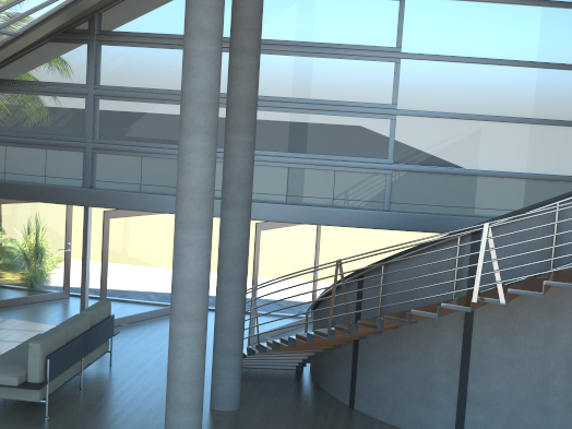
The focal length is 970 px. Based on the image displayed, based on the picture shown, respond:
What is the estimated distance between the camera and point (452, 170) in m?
15.5

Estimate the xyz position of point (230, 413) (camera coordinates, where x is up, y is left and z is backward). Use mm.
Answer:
(-2460, 681, -11973)

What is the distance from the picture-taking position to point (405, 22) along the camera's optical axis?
50.3 feet

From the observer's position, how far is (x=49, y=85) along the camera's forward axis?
1630 centimetres

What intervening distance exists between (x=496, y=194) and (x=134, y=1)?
6.65m

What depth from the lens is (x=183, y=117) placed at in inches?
372

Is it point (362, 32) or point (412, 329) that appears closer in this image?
point (412, 329)

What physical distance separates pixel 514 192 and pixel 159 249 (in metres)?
6.16

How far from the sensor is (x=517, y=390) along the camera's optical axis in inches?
425

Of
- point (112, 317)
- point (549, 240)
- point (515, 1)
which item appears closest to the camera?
point (549, 240)

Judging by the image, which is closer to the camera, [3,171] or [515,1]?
[515,1]

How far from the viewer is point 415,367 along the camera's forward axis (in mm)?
11542

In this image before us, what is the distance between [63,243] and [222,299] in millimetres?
7063

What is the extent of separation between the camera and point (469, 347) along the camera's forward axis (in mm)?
11040

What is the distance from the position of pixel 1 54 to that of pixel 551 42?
8.74m

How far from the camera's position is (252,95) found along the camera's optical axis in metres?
11.7

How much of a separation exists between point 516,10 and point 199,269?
8.22 meters

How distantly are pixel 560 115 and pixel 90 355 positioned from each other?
27.0 feet

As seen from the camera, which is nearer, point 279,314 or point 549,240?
point 549,240

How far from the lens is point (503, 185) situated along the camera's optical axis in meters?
15.6

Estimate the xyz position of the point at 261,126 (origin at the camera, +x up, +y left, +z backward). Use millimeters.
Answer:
(1429, 395, -15703)

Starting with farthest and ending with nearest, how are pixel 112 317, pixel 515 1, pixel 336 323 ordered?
pixel 515 1 → pixel 112 317 → pixel 336 323

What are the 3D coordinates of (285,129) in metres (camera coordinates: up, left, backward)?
(1.37, 0.01, -15.67)
